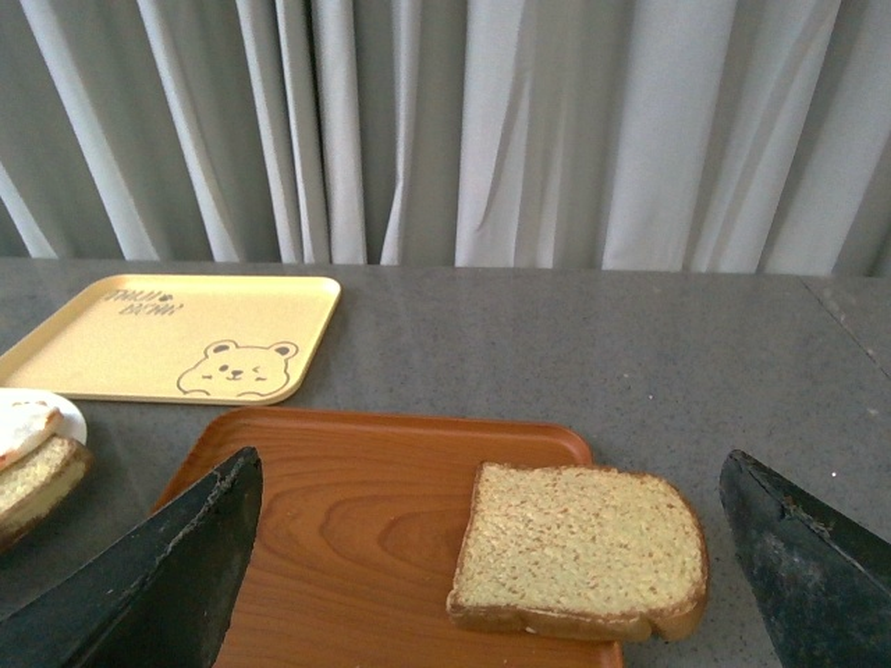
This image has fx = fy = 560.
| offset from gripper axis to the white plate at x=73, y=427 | left: 11.0 inches and down: 7.3 inches |
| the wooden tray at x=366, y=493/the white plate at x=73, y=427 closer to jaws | wooden tray |
